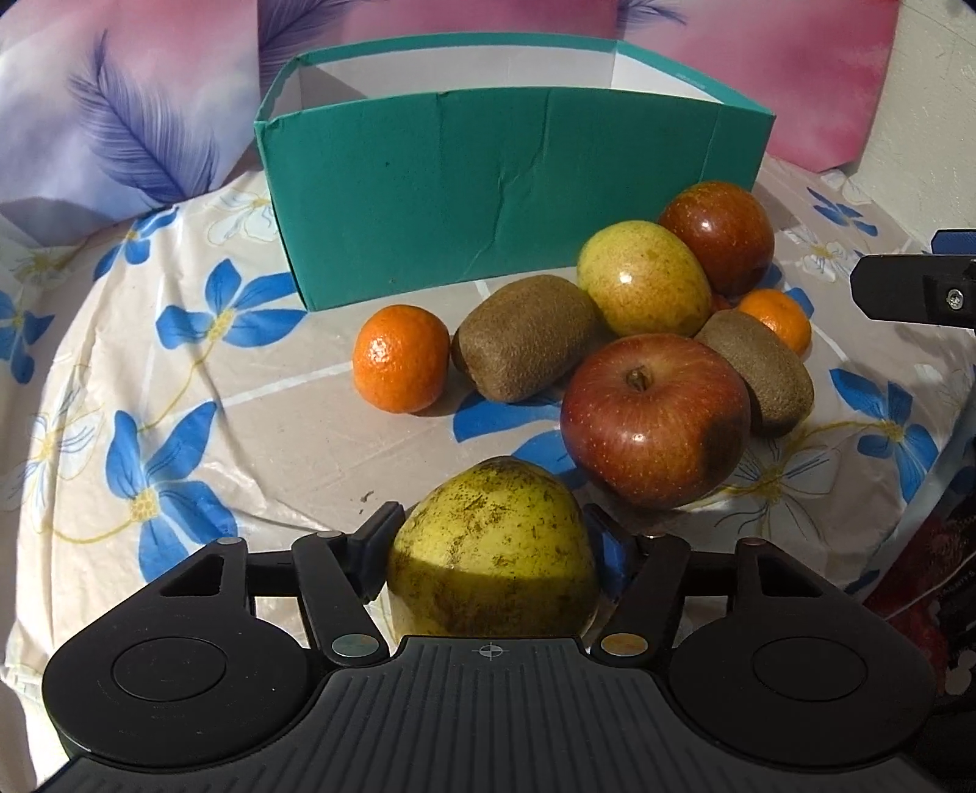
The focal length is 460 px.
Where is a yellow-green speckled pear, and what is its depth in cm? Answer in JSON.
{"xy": [493, 554], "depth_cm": 9.8}
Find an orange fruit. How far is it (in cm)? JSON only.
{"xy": [401, 354], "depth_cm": 16.4}
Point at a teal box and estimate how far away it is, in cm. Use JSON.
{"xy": [445, 158], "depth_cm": 18.0}
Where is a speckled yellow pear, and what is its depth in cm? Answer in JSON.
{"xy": [642, 276], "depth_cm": 18.5}
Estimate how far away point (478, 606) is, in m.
0.095
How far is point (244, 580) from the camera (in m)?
0.074
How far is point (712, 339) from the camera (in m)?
0.188
